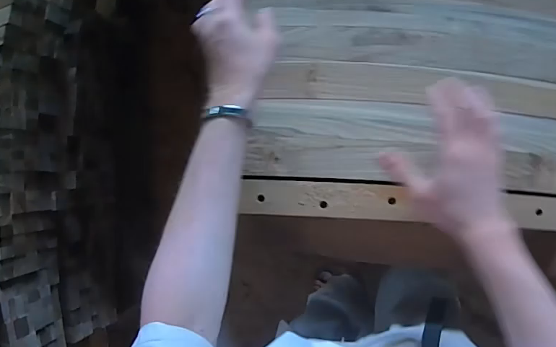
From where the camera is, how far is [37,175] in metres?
0.960

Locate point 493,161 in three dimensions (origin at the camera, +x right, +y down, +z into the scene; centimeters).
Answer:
(21.3, -1.7, 40.7)

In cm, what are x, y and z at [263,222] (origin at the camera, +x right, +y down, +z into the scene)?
(-4.5, 14.5, 131.2)

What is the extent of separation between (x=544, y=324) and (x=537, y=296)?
2.9 centimetres

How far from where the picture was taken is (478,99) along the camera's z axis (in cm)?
43.0

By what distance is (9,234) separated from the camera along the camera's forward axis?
848 mm

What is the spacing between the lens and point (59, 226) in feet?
3.473

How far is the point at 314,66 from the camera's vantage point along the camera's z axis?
0.519 m

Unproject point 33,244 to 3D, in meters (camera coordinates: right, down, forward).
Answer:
(-0.599, 0.142, 0.948)

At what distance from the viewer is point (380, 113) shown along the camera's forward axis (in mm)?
509

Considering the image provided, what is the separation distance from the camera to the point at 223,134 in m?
0.395

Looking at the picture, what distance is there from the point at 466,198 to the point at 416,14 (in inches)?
9.51

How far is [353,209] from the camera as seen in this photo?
0.508 m

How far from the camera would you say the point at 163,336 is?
0.330 metres

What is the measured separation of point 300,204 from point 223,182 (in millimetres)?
149
